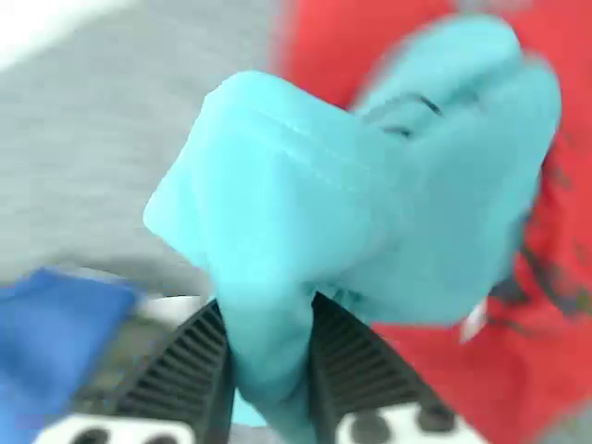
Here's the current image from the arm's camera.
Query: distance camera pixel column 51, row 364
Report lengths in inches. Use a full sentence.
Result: The camera sees pixel column 51, row 364 at a depth of 8.9 in.
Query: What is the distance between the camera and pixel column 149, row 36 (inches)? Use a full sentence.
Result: Looking through the camera, pixel column 149, row 36 is about 12.8 in away.
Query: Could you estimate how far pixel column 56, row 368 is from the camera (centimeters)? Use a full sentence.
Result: Pixel column 56, row 368 is at a depth of 22.5 cm.
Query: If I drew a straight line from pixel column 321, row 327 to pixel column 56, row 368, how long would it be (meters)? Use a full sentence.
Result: As the crow flies, pixel column 321, row 327 to pixel column 56, row 368 is 0.184 m.
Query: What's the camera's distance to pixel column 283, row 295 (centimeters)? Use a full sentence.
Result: The distance from the camera to pixel column 283, row 295 is 9.3 cm.
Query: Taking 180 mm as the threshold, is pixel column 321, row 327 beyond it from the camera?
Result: No
